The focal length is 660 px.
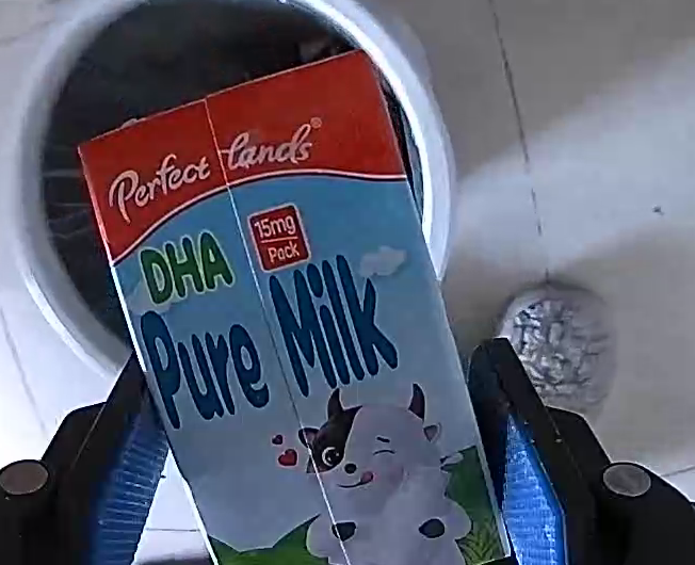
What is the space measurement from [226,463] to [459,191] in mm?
490

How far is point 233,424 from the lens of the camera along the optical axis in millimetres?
104

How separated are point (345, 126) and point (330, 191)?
1.1 cm

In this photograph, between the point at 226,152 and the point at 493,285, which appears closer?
the point at 226,152

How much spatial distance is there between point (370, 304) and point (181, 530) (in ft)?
2.43

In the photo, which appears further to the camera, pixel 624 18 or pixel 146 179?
pixel 624 18

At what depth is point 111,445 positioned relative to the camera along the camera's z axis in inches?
3.51

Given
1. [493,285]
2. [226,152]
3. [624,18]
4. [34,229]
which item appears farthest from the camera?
[493,285]

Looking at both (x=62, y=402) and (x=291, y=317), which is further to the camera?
(x=62, y=402)

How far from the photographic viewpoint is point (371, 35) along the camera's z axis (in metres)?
0.28

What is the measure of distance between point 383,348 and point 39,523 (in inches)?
2.27

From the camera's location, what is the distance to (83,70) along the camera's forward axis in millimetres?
337

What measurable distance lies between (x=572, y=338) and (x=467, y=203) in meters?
0.15

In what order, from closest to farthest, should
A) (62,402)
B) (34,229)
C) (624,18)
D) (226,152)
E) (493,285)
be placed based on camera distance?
(226,152) < (34,229) < (624,18) < (493,285) < (62,402)

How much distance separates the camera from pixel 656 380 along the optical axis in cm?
59.3

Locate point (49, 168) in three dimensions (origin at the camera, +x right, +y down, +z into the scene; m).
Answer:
(-0.176, -0.063, 0.356)

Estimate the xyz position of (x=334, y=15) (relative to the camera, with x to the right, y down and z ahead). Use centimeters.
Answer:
(-0.6, -12.1, 28.1)

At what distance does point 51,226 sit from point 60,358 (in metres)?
0.39

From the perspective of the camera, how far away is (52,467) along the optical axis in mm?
83

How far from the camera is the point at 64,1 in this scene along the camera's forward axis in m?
0.57

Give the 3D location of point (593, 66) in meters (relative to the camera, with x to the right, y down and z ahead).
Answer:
(0.214, -0.180, 0.516)

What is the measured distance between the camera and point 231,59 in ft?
1.44

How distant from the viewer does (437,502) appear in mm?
107
